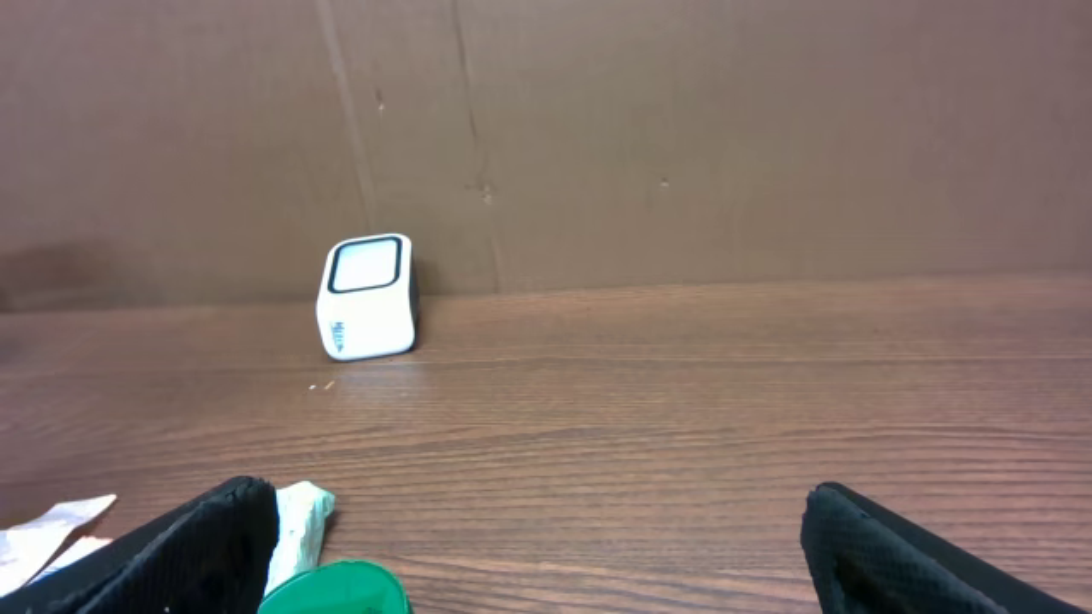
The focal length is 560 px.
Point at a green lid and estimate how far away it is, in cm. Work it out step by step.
Location: (350, 587)
Endpoints: (278, 587), (401, 587)
Size in pixels = 401 - 278 = 123 px
Real size ~ 4.8 cm
Depth = focal length * real size / size in pixels = 560 * 4.8 / 123 = 21.9 cm
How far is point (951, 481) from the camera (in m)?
0.321
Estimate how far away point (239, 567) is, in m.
0.085
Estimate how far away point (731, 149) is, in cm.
54.9
